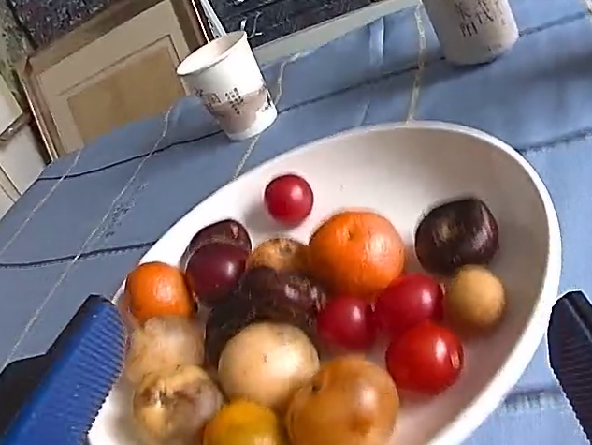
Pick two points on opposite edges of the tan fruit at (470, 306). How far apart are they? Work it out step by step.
Physical span ≈ 2.5 cm
Endpoints: (458, 325), (493, 273)
Span in pixels = √((493 - 458)² + (325 - 273)²) = 63 px
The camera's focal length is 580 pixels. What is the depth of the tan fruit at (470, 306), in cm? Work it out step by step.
Distance = focal length · physical span / span in pixels = 580 · 2.5 / 63 = 23.0 cm
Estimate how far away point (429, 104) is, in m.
0.430
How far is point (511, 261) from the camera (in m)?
0.245
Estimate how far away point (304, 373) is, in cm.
23.1
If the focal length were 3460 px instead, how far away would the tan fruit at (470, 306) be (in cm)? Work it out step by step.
Distance = focal length · physical span / span in pixels = 3460 · 2.5 / 63 = 137.3 cm
